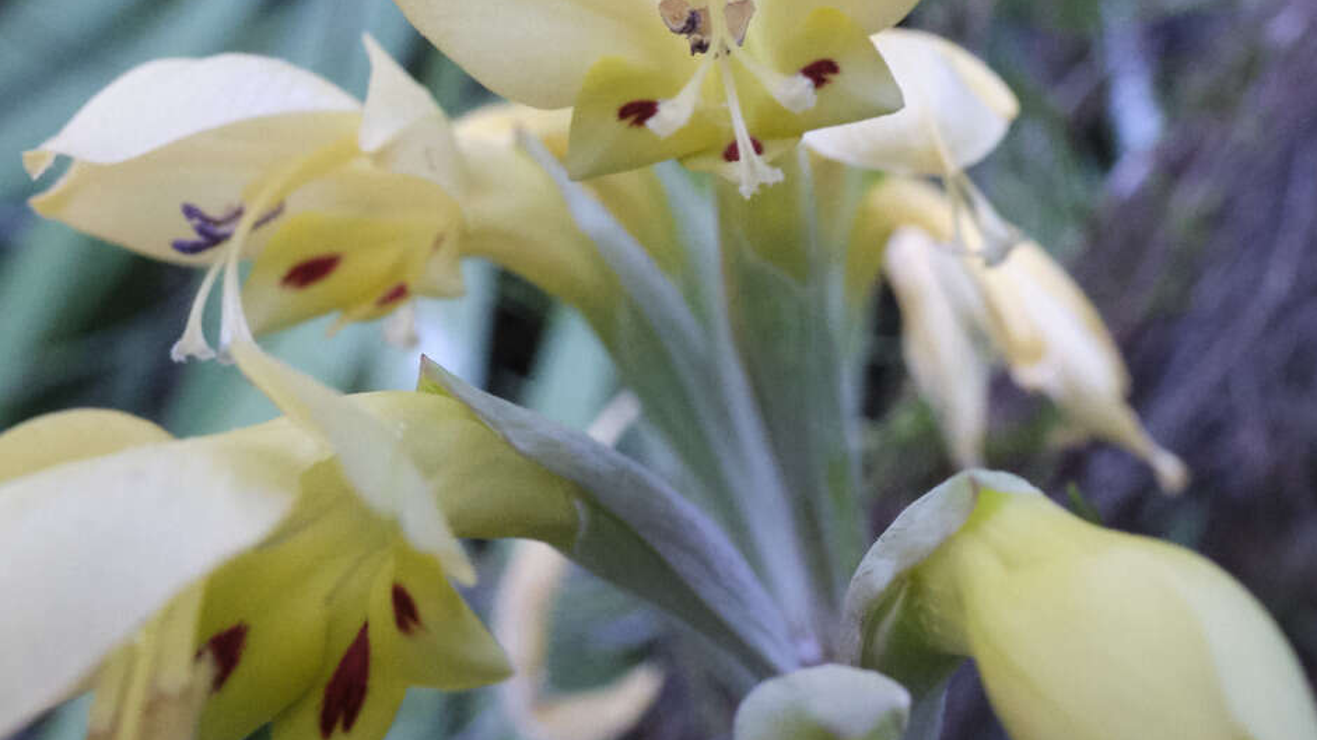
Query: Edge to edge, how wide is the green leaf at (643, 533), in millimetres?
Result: 9 mm
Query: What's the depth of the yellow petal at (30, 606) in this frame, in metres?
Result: 0.130 m
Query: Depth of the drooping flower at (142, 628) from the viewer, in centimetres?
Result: 14.1 cm
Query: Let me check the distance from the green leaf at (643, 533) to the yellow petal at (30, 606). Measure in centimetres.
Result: 5.3 cm
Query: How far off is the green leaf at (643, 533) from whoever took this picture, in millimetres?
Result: 164 mm
